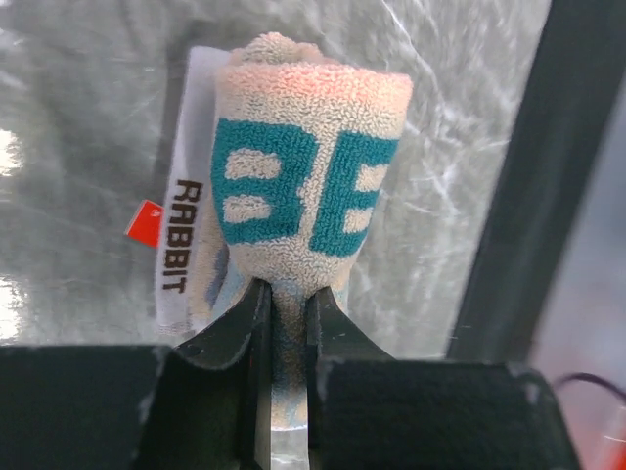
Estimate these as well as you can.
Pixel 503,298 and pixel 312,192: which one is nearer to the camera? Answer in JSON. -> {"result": "pixel 312,192"}
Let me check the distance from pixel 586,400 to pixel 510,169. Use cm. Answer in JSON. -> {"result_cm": 40.7}
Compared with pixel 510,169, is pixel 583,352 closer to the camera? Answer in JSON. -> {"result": false}
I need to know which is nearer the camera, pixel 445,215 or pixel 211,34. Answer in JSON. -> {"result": "pixel 211,34"}
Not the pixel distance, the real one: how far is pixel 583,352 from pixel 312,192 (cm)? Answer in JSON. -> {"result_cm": 45.9}
